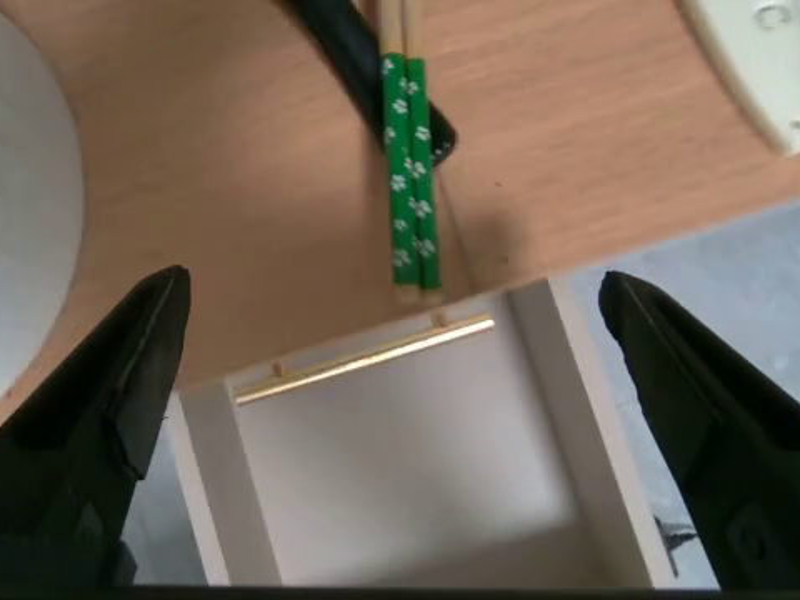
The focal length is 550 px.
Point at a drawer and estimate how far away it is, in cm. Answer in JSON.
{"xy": [430, 472], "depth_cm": 58.3}
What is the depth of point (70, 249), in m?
0.191
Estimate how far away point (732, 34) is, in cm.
18.2
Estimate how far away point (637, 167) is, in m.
0.184
